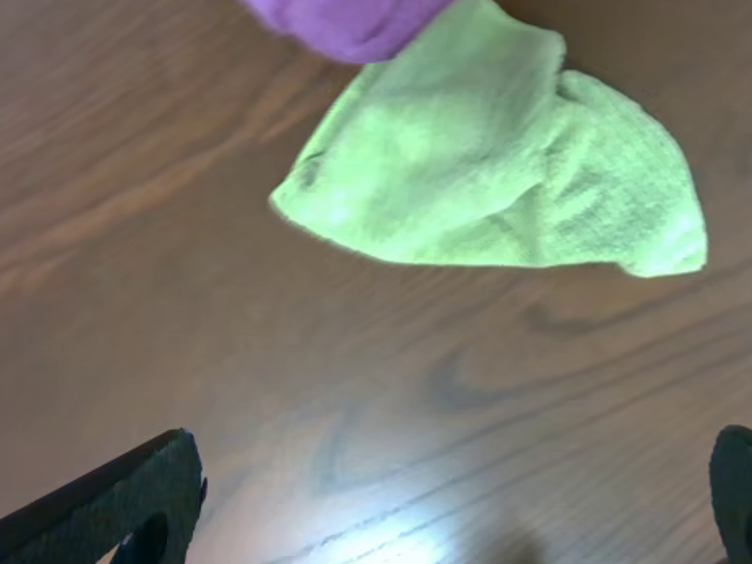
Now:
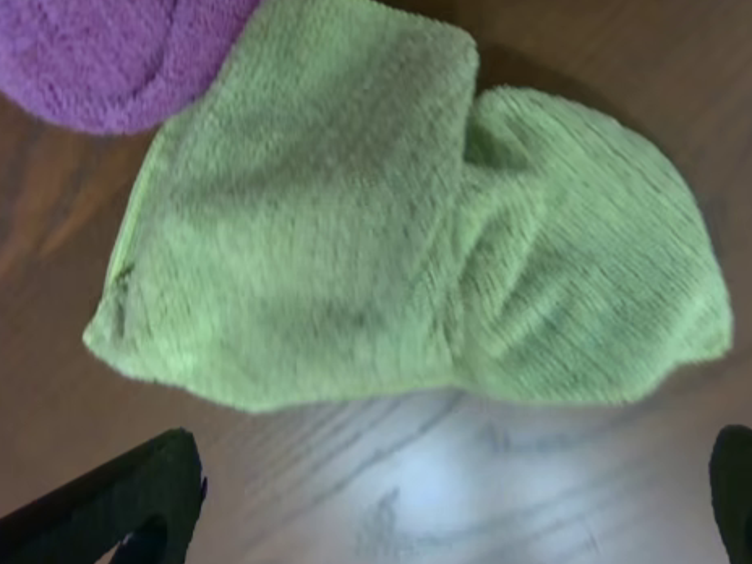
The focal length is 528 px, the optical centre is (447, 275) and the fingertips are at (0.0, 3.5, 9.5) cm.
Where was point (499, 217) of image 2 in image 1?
[569, 129]
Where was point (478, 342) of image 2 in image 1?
[544, 209]
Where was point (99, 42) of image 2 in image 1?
[359, 9]
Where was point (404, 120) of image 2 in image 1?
[523, 63]
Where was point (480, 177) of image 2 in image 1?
[562, 100]
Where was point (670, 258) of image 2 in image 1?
[667, 186]
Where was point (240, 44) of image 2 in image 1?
[430, 24]
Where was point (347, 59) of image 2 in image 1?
[490, 39]
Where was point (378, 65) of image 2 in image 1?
[508, 42]
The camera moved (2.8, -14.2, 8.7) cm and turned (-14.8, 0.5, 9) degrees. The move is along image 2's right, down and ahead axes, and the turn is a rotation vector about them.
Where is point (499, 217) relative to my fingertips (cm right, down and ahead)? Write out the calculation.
Match in image 1: (569, 129)
Lens distortion: small
Corrected for the turn = (569, 129) rotated by (14.8, -0.5, -9) degrees = (540, -52)
Shift in y = -52 - 217 = -269 px
Pixels from centre = -52 - 275 = -327 px
Depth = (focal length * move down - pixels from centre * move ahead) / shift = (528 * (-14.2) - (-327) * 8.7) / (-269) = (-7497.6 - (-2844.9)) / (-269) = -4652.7 / (-269) = 17.3 cm
Right of the camera = (x - centre x) * depth / focal length = (499 - 447) * 17.3 / 528 = 1.7 cm
Down from the camera = (y - centre y) * depth / focal length = (217 - 275) * 17.3 / 528 = -1.9 cm
Offset = (right, down, depth) - fingertips = (1.7, -1.9, 17.3) - (0.0, 3.5, 9.5) = (1.7, -5.4, 7.8) cm
Between the fingers? no
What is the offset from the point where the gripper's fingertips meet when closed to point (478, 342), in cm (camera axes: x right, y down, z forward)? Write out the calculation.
Match in image 1: (544, 209)
Lens distortion: small
Corrected for the turn = (544, 209) rotated by (14.8, -0.5, -9) degrees = (523, 48)
Shift in y = 48 - 342 = -294 px
Pixels from centre = 48 - 275 = -227 px
Depth = (focal length * move down - pixels from centre * move ahead) / shift = (528 * (-14.2) - (-227) * 8.7) / (-294) = (-7497.6 - (-1974.9)) / (-294) = -5522.7 / (-294) = 18.8 cm
Right of the camera = (x - centre x) * depth / focal length = (478 - 447) * 18.8 / 528 = 1.1 cm
Down from the camera = (y - centre y) * depth / focal length = (342 - 275) * 18.8 / 528 = 2.4 cm
Offset = (right, down, depth) - fingertips = (1.1, 2.4, 18.8) - (0.0, 3.5, 9.5) = (1.1, -1.1, 9.3) cm
Between the fingers? no
